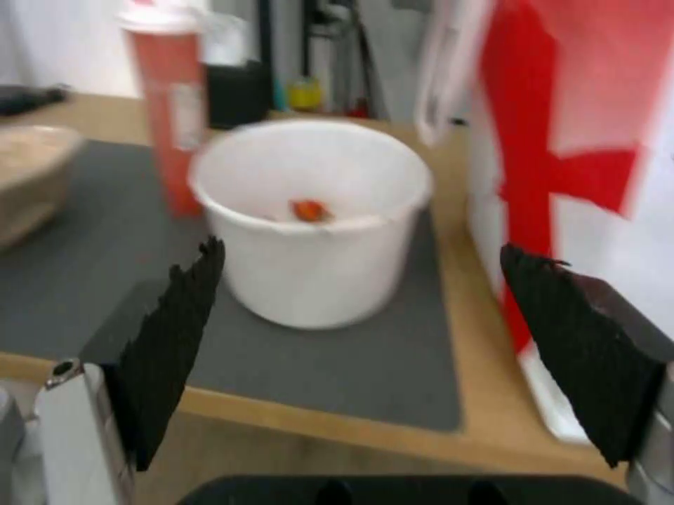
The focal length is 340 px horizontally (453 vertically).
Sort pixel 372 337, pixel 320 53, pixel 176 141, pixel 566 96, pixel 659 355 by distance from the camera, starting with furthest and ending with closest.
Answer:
pixel 320 53, pixel 176 141, pixel 372 337, pixel 566 96, pixel 659 355

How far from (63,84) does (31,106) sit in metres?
0.18

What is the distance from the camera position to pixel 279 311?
1.009ft

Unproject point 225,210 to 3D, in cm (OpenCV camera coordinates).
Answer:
(-8.7, -2.5, 26.8)

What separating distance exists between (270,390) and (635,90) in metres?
0.28

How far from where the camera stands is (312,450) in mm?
1027

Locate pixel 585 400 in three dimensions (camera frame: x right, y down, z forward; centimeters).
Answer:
(6.5, 2.9, 8.8)

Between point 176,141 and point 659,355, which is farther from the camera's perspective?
point 176,141

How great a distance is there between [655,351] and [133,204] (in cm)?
55.7

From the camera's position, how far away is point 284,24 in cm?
123.5

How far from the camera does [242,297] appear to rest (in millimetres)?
327

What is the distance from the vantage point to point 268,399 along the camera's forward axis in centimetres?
27.0

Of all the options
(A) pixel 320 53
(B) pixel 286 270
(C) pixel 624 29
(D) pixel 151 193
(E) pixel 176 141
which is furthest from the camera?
(A) pixel 320 53

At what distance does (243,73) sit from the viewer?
69.4 cm

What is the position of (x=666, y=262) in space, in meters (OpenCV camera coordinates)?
(0.189, 0.005, 0.193)

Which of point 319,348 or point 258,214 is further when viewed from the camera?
point 258,214

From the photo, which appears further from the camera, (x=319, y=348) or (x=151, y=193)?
(x=151, y=193)

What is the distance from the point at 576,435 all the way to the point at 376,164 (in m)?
0.28

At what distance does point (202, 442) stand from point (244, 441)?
124 millimetres

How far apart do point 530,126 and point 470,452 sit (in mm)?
184

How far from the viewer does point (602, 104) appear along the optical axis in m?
0.19

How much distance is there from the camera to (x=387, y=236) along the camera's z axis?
0.28 m

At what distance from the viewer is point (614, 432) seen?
0.08 m
